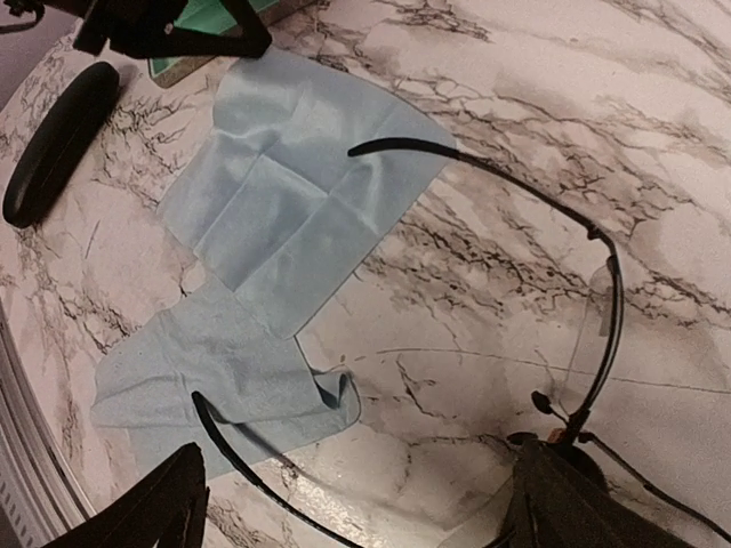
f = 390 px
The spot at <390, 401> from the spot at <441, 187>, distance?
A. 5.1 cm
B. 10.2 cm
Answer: B
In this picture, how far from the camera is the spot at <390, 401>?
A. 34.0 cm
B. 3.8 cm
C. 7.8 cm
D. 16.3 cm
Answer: D
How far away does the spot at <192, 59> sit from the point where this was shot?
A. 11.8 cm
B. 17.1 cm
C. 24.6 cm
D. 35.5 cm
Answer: C
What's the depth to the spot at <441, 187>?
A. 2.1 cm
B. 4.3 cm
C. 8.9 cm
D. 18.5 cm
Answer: D
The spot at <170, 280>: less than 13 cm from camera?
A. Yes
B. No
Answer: B
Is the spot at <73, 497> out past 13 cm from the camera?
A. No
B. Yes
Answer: B
